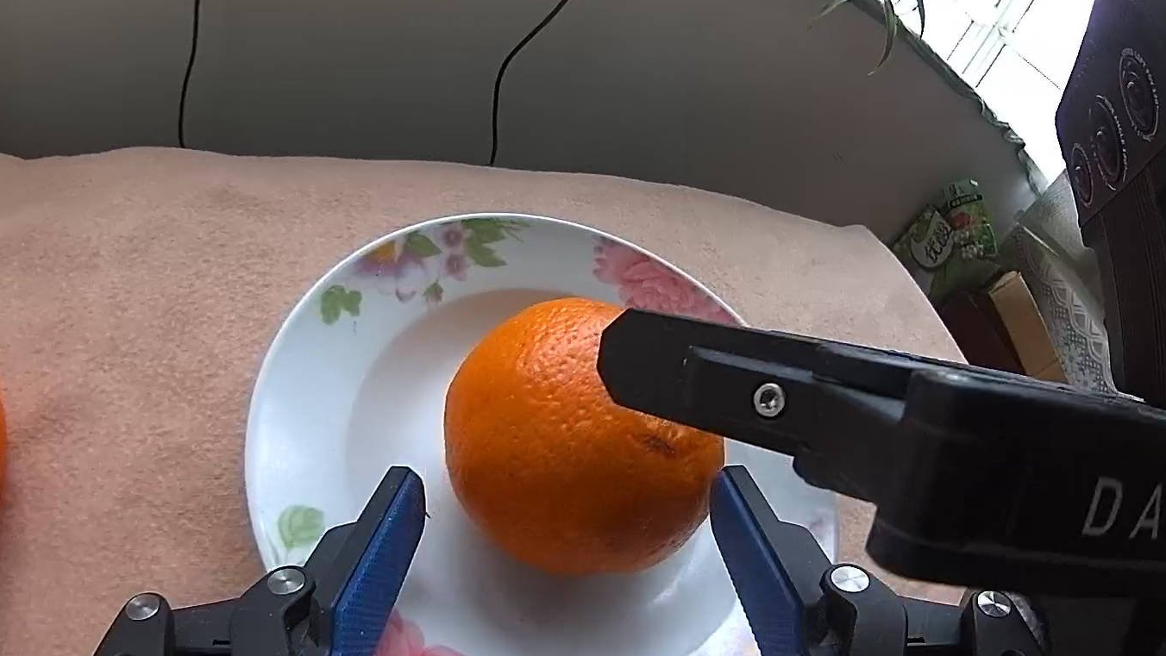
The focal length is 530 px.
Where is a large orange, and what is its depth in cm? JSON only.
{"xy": [579, 437], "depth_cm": 10.7}
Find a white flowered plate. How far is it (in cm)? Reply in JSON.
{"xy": [303, 368], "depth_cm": 12.8}
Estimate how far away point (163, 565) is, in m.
0.102
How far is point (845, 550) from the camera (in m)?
0.186
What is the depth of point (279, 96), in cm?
30.6
